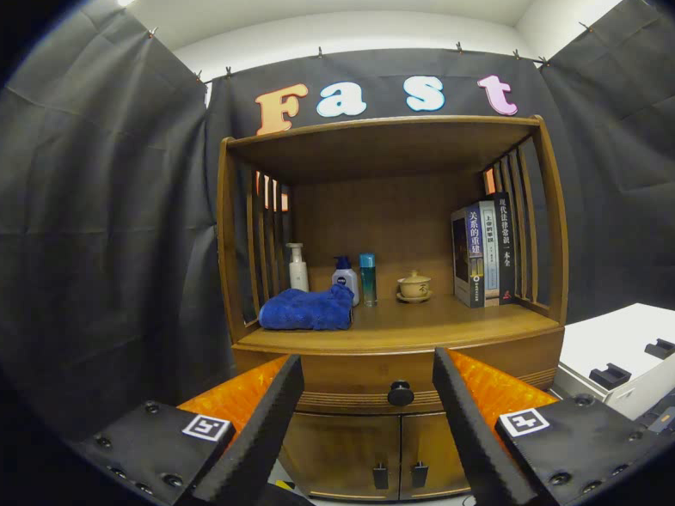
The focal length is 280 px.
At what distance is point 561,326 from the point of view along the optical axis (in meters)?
0.345

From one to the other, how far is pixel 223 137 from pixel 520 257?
1.404 metres

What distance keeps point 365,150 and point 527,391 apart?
53.3cm

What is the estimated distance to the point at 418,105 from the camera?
1.111 m

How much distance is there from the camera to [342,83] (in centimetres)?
115.4

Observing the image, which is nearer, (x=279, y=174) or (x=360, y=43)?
(x=279, y=174)

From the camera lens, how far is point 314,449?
416 mm

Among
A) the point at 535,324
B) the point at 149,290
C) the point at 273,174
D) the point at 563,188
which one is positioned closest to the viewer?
the point at 535,324

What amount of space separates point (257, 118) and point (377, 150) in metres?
0.998

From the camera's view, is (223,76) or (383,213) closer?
(383,213)

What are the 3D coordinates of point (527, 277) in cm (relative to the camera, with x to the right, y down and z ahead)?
(39.3, 6.2, 49.0)

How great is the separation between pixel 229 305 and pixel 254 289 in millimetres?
111

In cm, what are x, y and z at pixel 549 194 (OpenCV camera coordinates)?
(35.1, -11.0, 36.2)

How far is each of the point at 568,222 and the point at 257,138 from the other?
51.53 inches

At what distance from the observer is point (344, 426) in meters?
0.400

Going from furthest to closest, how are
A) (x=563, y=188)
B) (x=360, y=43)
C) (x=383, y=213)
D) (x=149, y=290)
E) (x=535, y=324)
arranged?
(x=360, y=43), (x=563, y=188), (x=149, y=290), (x=383, y=213), (x=535, y=324)

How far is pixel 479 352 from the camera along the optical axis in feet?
1.212

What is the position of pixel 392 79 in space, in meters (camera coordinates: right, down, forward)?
(0.247, -0.985, 1.123)

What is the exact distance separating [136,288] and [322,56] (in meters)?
1.532

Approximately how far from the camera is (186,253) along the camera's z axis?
3.667 feet

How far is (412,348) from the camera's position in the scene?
395mm

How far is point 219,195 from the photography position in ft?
1.495

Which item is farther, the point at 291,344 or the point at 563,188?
the point at 563,188
